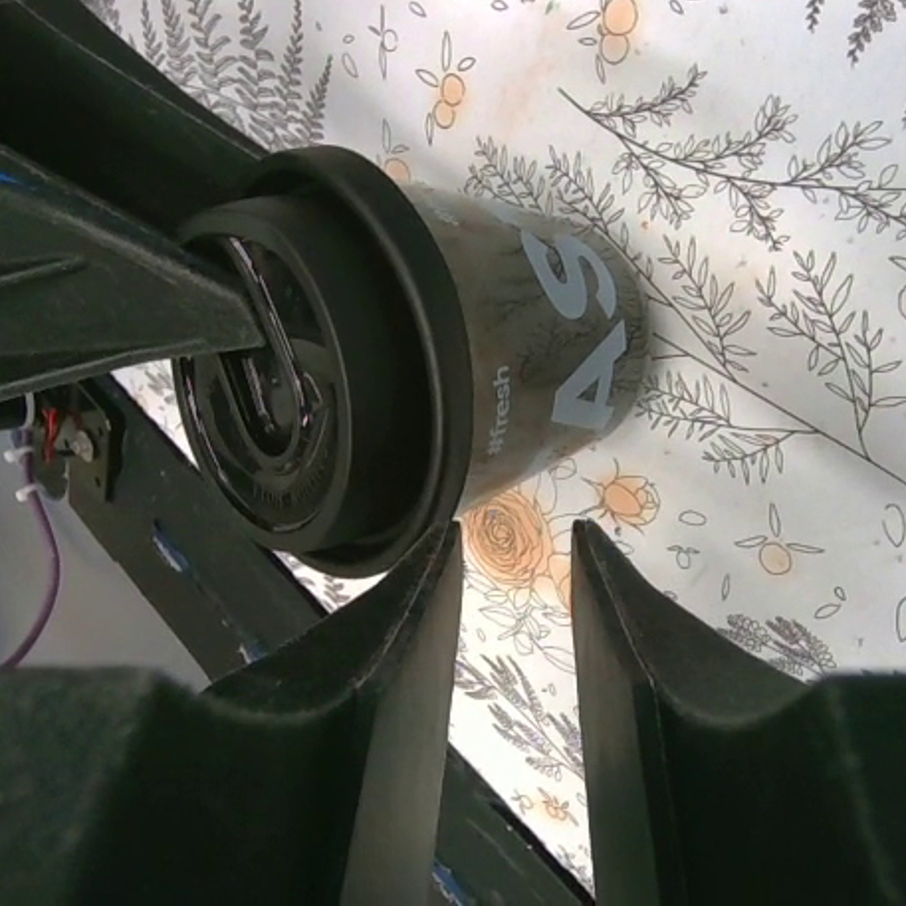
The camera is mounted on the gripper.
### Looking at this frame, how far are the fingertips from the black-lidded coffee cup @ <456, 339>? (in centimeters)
4.0 centimeters

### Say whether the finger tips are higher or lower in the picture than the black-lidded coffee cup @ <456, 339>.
lower

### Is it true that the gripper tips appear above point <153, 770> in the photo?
yes

